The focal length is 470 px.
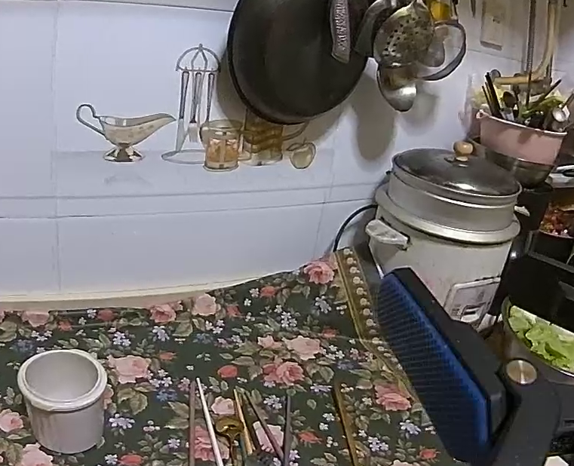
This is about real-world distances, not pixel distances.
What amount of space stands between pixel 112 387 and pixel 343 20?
1.826 ft

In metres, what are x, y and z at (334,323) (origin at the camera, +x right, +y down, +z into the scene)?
(0.080, 0.148, 0.743)

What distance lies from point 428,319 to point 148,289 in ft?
2.15

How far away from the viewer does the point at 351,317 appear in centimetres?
73.9

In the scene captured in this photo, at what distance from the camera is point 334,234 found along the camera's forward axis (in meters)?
0.85

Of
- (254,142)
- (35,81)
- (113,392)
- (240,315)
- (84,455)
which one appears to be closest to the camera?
(84,455)

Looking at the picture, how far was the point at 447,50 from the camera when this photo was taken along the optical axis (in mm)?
696

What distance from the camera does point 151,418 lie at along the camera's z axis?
519mm

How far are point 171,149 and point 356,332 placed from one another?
411 mm

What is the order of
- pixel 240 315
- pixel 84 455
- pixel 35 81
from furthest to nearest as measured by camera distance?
pixel 240 315
pixel 35 81
pixel 84 455

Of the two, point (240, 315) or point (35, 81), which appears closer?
point (35, 81)

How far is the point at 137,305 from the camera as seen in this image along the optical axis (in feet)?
2.27

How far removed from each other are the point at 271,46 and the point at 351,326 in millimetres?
447

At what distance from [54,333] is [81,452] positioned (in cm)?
22.7

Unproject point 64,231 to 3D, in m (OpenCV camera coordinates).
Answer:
(-0.309, 0.006, 0.598)

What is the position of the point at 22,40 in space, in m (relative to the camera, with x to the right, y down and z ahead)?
(-0.319, -0.229, 0.460)

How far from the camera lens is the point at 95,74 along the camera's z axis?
52.6cm

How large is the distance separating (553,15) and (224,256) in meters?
0.88

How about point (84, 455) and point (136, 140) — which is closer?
point (84, 455)

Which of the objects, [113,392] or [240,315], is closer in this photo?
[113,392]

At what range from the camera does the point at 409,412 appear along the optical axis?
59.6 cm

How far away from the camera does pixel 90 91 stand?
0.53 metres

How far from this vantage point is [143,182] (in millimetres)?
626
